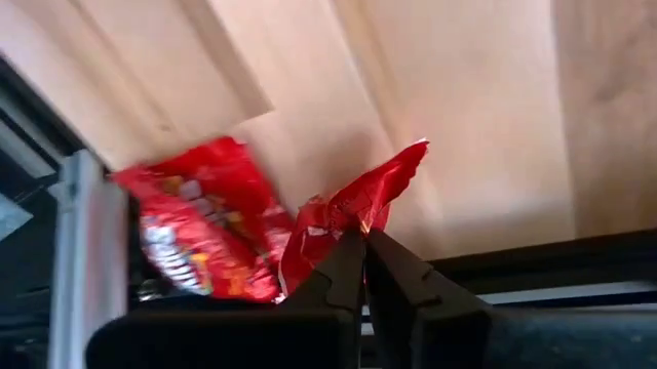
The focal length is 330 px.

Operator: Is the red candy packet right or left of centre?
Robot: Left
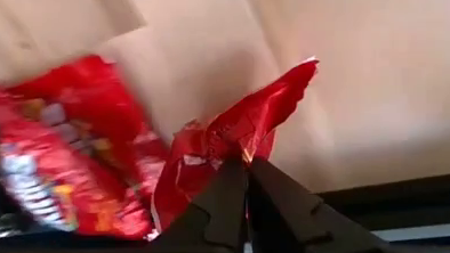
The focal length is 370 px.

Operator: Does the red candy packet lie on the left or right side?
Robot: Left
